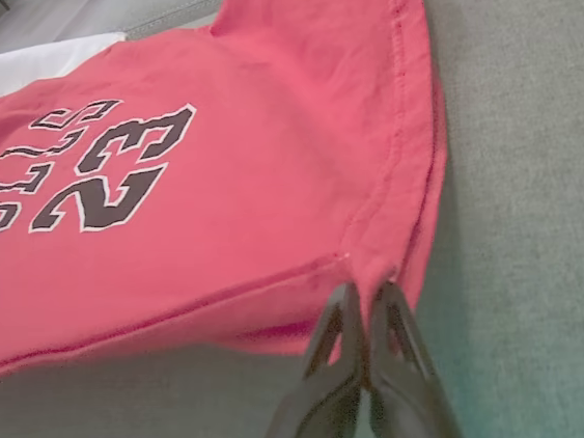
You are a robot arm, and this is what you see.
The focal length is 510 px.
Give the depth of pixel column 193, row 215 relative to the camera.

22.1 cm or so.

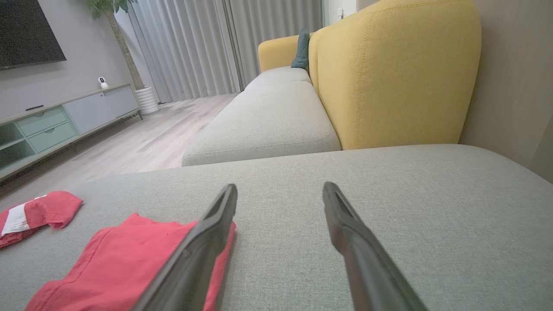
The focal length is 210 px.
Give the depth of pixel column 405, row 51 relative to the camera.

47.8 cm or so.

